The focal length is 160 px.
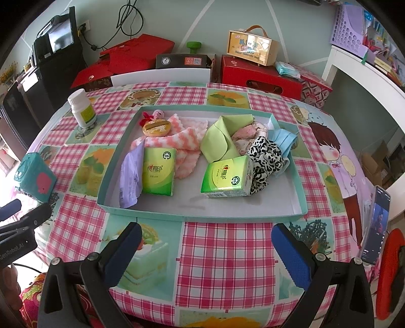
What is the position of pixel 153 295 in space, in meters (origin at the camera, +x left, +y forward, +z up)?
(0.062, 0.140, -0.141)

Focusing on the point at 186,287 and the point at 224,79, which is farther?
the point at 224,79

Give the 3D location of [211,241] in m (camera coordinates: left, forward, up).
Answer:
(-0.008, 0.185, -0.081)

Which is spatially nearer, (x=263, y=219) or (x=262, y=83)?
(x=263, y=219)

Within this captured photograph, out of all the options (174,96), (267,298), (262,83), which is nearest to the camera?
(267,298)

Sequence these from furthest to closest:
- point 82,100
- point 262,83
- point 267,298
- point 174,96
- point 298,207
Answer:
point 262,83, point 174,96, point 82,100, point 298,207, point 267,298

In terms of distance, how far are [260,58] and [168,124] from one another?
528 millimetres

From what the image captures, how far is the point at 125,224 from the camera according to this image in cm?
19.2

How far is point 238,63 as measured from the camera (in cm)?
49.2

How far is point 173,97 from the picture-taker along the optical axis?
373 mm

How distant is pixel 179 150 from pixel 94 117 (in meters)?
0.299

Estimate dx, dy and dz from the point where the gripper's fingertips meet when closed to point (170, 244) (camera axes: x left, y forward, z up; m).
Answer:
(0.045, 0.052, -0.047)

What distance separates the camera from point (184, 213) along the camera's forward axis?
0.204 metres

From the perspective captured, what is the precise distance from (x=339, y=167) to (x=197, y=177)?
0.317m

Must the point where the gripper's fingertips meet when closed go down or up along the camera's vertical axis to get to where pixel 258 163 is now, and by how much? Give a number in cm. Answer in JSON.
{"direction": "up", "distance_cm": 5.5}

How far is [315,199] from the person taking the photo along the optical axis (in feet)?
0.720

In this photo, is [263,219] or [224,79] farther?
[224,79]

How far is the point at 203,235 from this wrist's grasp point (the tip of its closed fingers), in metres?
0.071

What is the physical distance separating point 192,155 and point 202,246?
0.448 feet

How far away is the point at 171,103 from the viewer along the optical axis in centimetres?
35.3

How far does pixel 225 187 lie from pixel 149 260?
0.131 m

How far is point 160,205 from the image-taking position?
208 millimetres

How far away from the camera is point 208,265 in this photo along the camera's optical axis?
16.7 centimetres

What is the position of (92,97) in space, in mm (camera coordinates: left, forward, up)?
(408, 397, 292)

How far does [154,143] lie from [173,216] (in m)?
0.113

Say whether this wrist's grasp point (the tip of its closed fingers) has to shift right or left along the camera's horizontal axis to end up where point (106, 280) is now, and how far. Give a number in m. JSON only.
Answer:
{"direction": "left", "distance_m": 0.049}

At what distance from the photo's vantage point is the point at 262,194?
223mm
